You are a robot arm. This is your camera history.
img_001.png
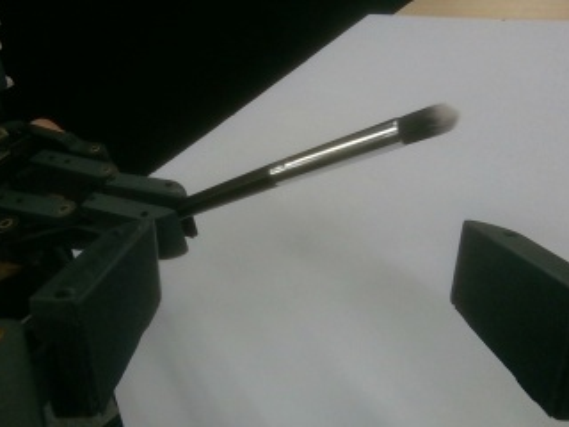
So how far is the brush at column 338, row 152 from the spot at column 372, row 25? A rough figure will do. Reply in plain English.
In the real scene, the brush at column 338, row 152 and the spot at column 372, row 25 are separated by 47 centimeters, point to point.
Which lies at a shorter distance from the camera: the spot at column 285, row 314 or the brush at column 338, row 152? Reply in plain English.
In the comparison between the spot at column 285, row 314 and the brush at column 338, row 152, the closer to the camera is the brush at column 338, row 152.
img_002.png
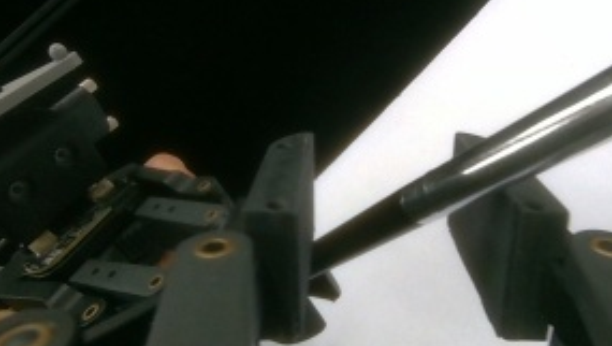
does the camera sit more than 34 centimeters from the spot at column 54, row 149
No.
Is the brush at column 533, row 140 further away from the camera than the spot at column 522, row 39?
No.
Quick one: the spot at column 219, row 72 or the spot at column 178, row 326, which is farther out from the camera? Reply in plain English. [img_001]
Between the spot at column 178, row 326 and the spot at column 219, row 72, the more distant from the lens is the spot at column 219, row 72.
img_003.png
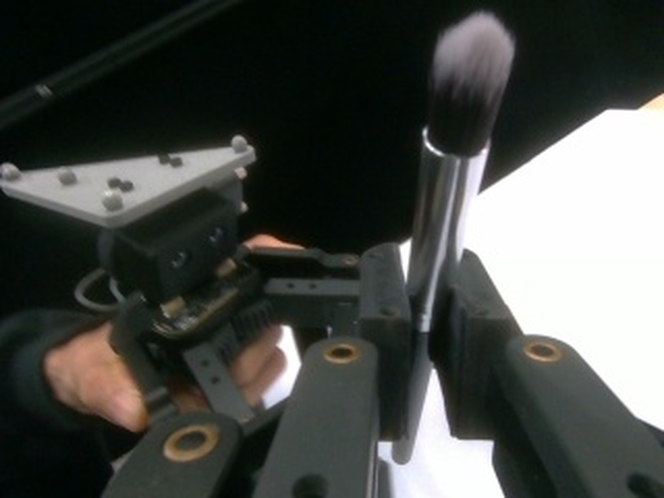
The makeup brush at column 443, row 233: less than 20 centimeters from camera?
Yes.
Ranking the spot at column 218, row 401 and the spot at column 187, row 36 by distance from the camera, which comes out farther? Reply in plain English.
Between the spot at column 218, row 401 and the spot at column 187, row 36, the one lying at greater depth is the spot at column 187, row 36.
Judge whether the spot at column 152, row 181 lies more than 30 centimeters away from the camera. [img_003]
No.
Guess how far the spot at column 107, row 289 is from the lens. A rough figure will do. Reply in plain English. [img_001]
The camera's distance to the spot at column 107, row 289 comes out to 7 centimeters.
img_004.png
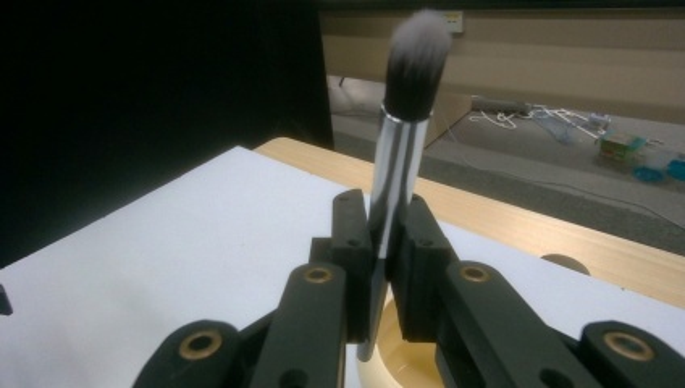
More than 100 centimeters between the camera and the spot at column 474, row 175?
Yes.
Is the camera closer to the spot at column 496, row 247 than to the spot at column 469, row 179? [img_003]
No.
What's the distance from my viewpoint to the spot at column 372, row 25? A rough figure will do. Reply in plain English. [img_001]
The spot at column 372, row 25 sits 51 centimeters from the camera.
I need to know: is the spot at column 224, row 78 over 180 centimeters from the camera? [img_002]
No.
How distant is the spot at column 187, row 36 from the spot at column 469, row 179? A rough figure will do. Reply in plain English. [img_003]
Going straight from the spot at column 469, row 179 to the spot at column 187, row 36 covers 99 centimeters.
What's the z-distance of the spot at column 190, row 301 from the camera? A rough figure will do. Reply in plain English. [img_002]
The spot at column 190, row 301 lies at roughly 6 centimeters from the camera.
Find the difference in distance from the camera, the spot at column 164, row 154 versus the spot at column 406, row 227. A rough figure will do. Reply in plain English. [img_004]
The distance from the camera to the spot at column 164, row 154 minus the distance to the spot at column 406, row 227 comes out to 95 centimeters.
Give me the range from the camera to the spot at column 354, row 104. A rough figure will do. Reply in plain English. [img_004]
The camera sees the spot at column 354, row 104 at a depth of 249 centimeters.
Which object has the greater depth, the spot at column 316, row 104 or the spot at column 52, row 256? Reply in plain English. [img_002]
Between the spot at column 316, row 104 and the spot at column 52, row 256, the one lying at greater depth is the spot at column 316, row 104.
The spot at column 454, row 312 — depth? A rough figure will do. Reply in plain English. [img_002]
The camera is separated from the spot at column 454, row 312 by 25 centimeters.
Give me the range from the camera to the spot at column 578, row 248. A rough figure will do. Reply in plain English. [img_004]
The spot at column 578, row 248 lies at roughly 38 centimeters from the camera.
